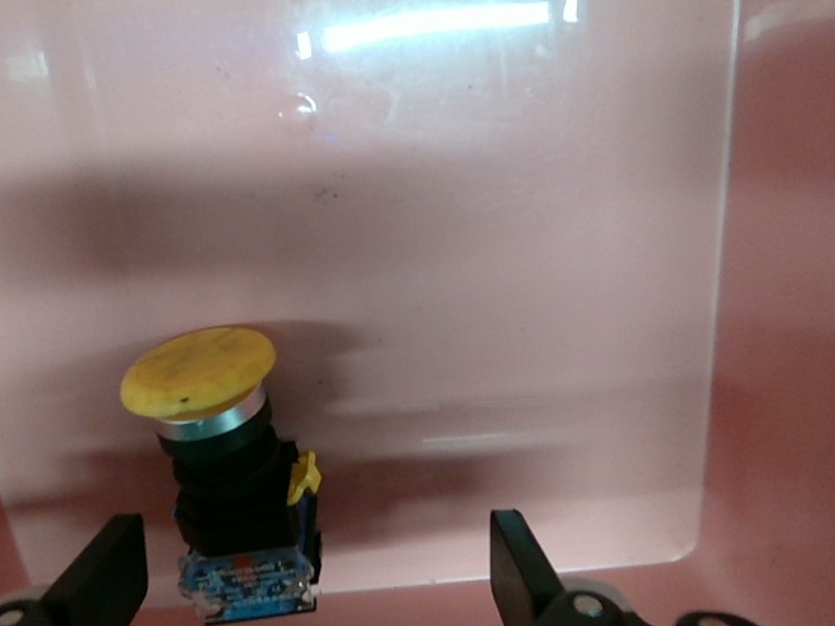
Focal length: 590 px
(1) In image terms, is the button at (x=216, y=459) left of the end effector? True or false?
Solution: true
